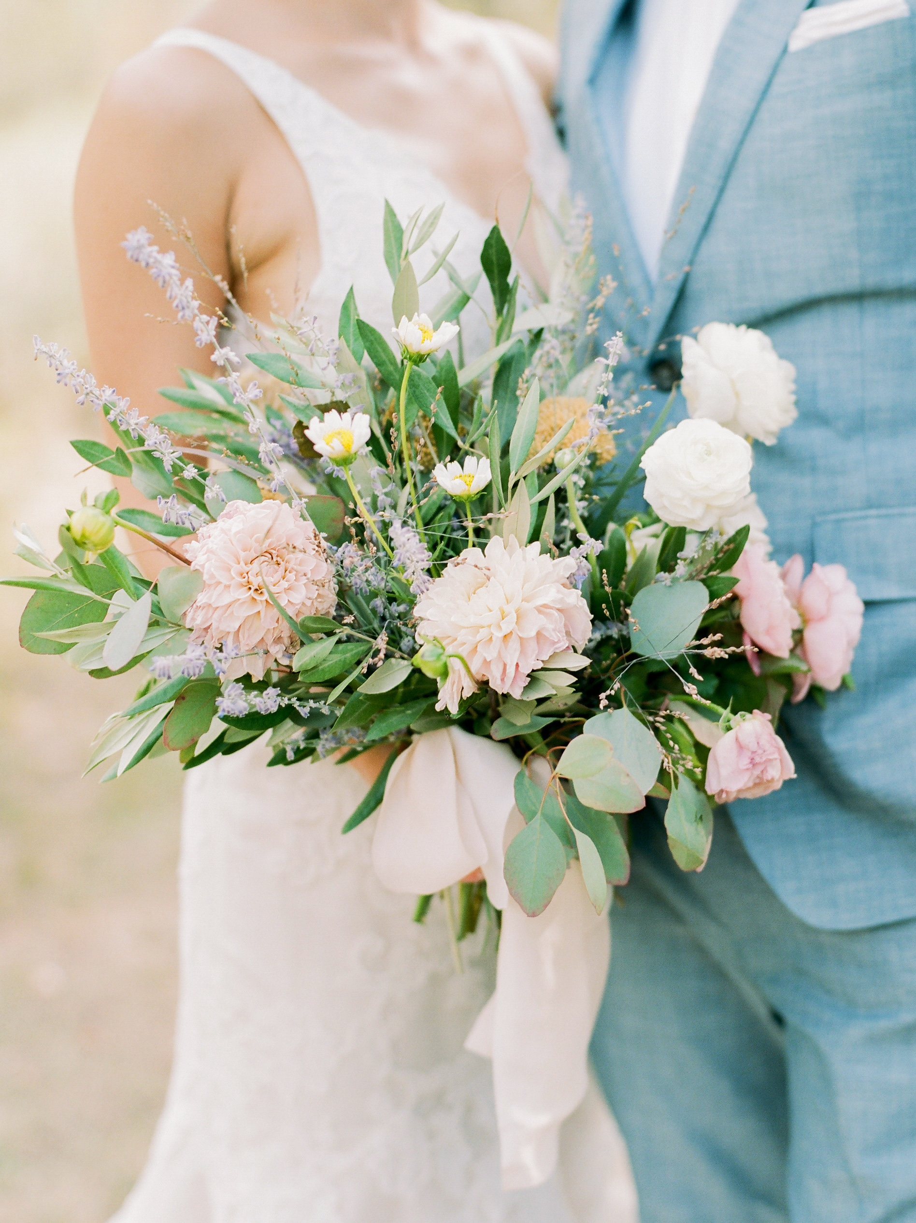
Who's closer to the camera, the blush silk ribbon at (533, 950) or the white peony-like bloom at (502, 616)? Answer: the white peony-like bloom
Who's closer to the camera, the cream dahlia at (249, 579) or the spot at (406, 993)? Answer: the cream dahlia at (249, 579)
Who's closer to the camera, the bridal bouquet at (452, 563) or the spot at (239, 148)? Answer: the bridal bouquet at (452, 563)
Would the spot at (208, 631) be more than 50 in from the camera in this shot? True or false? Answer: false
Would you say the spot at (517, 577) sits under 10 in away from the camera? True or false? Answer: false
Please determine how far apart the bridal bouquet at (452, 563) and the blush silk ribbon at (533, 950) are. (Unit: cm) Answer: 27.9 cm
